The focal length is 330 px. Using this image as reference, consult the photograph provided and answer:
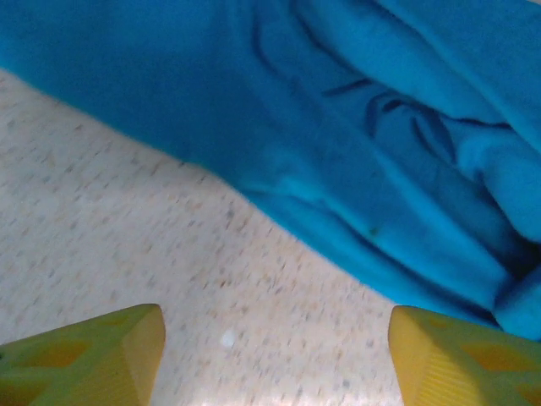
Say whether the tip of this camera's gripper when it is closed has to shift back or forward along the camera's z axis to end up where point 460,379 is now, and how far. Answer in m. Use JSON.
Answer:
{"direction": "back", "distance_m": 0.033}

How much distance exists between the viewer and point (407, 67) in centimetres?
17.9

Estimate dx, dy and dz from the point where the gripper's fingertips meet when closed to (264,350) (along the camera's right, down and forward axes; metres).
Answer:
(-0.005, 0.049, 0.091)

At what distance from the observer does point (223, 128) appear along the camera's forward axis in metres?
0.18

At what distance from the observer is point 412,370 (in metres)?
0.08

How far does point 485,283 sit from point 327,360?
3.83 inches

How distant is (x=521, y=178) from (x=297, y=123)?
0.12 metres

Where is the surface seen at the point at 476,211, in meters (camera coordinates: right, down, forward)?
(0.120, 0.005, 0.190)

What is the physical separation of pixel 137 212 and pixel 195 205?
32 millimetres

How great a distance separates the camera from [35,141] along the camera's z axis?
0.587 feet

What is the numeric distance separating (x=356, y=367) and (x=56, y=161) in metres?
0.20

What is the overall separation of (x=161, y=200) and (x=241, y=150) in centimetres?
5.3

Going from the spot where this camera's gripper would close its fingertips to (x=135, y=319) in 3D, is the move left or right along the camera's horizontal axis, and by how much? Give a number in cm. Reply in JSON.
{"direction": "left", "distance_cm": 3.4}

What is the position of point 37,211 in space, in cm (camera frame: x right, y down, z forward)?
(-12.7, 0.5, 17.8)

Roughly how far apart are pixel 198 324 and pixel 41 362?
0.396 feet

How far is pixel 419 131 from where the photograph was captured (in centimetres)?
19.0

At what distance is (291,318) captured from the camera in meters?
0.18

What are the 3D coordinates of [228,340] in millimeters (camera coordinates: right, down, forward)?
(-23, 77, 183)

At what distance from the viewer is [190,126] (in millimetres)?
181

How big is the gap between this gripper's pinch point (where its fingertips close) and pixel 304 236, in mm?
92

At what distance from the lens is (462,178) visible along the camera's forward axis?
190 mm

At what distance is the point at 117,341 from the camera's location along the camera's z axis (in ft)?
0.23
